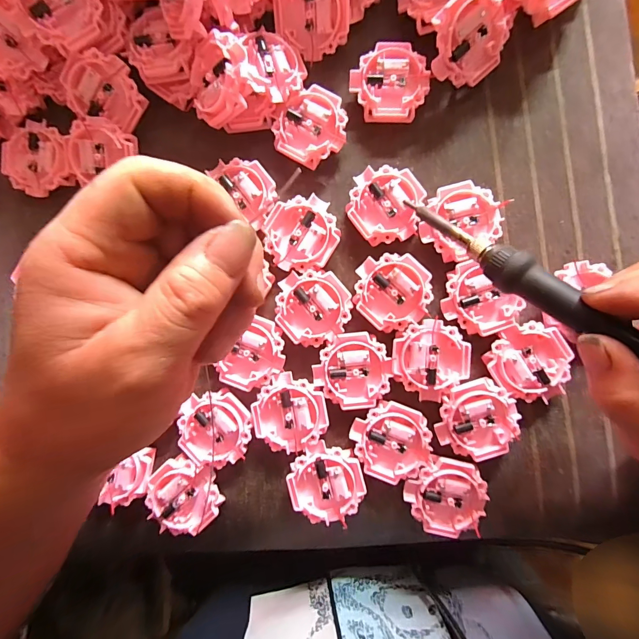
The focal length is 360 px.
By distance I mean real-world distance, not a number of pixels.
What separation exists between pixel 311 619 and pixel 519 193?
340mm

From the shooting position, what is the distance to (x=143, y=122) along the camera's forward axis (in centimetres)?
27.0

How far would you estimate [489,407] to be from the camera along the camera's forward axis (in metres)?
0.240

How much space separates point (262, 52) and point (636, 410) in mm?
298

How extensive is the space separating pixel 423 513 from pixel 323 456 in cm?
7.9

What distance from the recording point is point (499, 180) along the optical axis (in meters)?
0.260

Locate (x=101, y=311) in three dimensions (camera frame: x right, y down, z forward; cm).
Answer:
(-6.9, -0.2, 11.4)

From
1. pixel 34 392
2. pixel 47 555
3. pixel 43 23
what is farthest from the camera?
pixel 43 23

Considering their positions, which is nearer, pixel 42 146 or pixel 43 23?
pixel 43 23

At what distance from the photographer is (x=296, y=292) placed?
0.254 metres

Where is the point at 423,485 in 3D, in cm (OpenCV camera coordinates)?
(7.2, 11.4, 24.6)

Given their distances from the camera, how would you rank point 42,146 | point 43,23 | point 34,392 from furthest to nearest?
point 42,146 → point 43,23 → point 34,392

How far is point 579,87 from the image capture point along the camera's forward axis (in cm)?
25.7

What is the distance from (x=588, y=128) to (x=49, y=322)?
0.341 m

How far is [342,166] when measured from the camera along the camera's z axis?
267mm

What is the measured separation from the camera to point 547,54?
0.259 metres

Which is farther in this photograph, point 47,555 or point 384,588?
point 384,588

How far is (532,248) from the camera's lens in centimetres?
25.8

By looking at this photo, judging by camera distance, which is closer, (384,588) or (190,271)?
(190,271)

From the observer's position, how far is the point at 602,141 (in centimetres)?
25.5

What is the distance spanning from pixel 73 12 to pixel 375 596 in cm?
47.3

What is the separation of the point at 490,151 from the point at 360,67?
0.111m

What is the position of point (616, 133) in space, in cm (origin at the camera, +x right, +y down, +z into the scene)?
(21.2, -13.2, 25.5)
